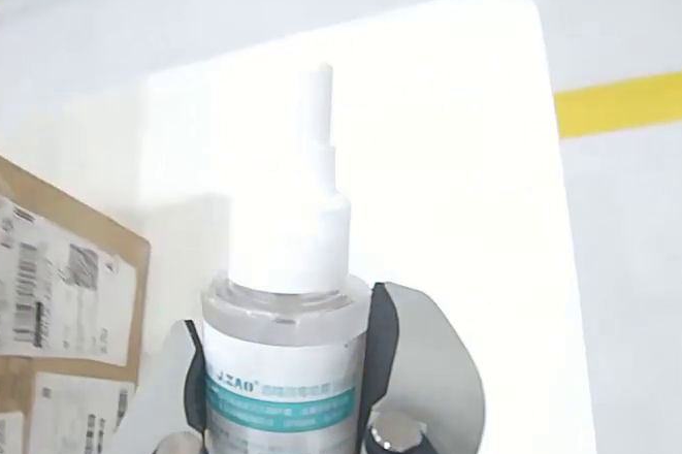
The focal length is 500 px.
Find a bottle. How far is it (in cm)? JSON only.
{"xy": [288, 312], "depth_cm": 9.5}
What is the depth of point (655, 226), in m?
0.78
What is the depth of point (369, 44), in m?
0.36
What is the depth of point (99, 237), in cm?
32.9
